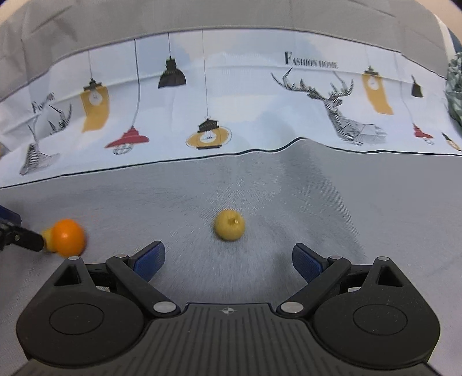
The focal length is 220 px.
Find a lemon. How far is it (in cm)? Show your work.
Position in the image: (229, 225)
Edge pixels: (213, 225), (245, 225)
Span in the image = 245 - 213 = 32 px
Physical span ≈ 2.7 cm
Distance from the camera = focal length * physical span / span in the image = 220 * 2.7 / 32 = 18.6 cm
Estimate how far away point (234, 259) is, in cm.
16.7
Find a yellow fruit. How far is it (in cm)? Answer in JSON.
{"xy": [48, 237], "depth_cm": 16.1}
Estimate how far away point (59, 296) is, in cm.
4.9
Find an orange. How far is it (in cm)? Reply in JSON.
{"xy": [69, 237], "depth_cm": 15.5}
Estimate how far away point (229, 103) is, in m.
0.352
